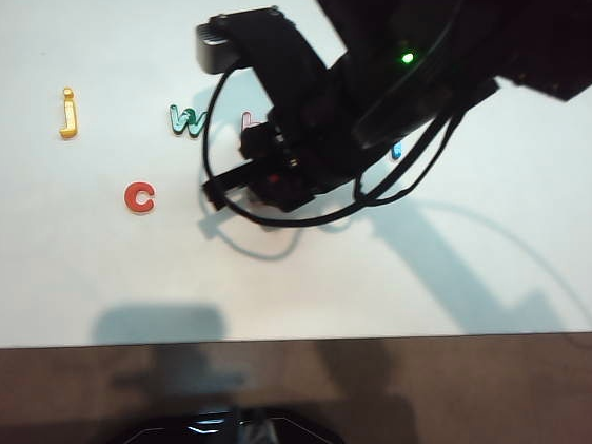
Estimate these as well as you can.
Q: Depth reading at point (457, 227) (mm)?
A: 424 millimetres.
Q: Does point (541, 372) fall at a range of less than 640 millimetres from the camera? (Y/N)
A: N.
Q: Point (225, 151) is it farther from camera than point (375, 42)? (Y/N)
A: Y.
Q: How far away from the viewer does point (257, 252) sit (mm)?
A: 388 millimetres.
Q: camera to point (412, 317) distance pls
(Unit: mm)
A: 395 millimetres.
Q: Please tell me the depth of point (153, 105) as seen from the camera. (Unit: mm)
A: 407 millimetres.
